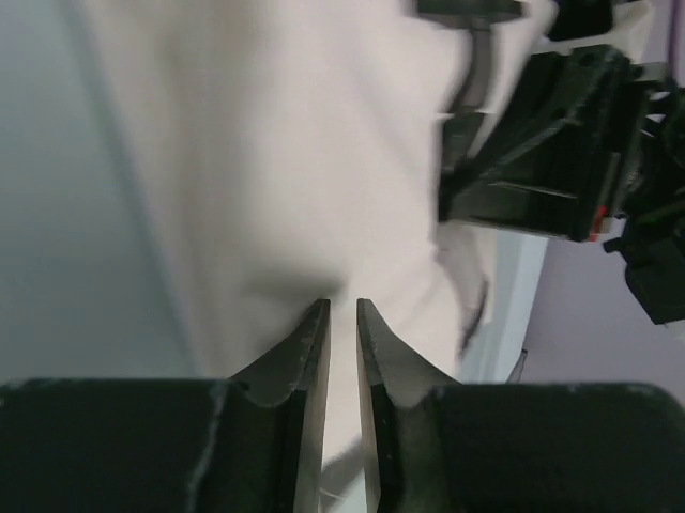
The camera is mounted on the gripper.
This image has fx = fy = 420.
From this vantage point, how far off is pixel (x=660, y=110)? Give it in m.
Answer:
0.258 metres, roughly.
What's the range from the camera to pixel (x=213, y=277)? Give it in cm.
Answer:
11.7 centimetres or so.
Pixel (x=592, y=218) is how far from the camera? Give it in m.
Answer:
That's 0.217 metres.
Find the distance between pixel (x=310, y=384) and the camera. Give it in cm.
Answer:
Estimated at 7.6 centimetres.
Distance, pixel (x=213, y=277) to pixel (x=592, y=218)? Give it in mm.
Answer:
They're about 197 millimetres apart.
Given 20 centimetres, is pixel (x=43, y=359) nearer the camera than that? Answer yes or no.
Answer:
yes
